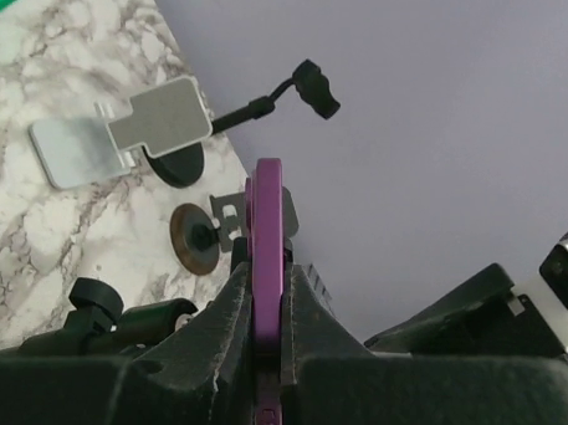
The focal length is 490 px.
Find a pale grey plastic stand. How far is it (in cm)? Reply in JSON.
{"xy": [82, 150], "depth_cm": 48.4}
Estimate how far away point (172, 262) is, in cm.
56.9
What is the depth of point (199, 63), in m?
0.765
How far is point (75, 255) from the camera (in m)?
0.444
